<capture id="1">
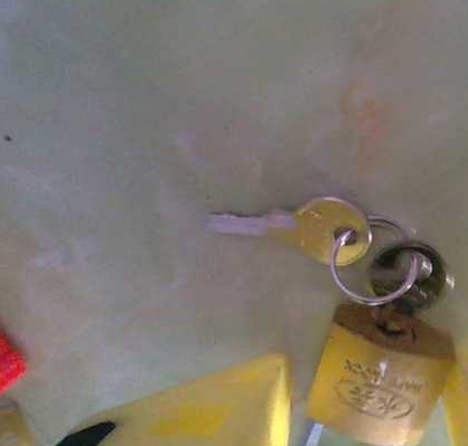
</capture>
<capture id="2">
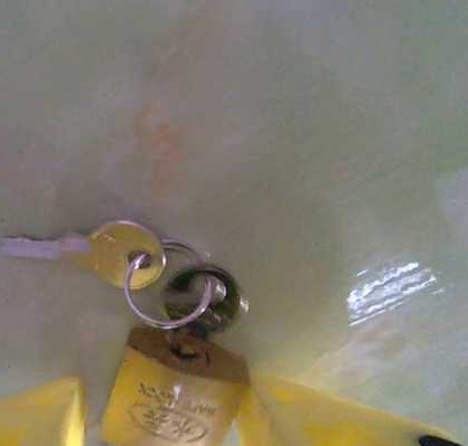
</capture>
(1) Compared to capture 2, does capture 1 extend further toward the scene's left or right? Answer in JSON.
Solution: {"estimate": "left"}
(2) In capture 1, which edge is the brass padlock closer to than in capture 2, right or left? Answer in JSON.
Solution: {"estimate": "right"}
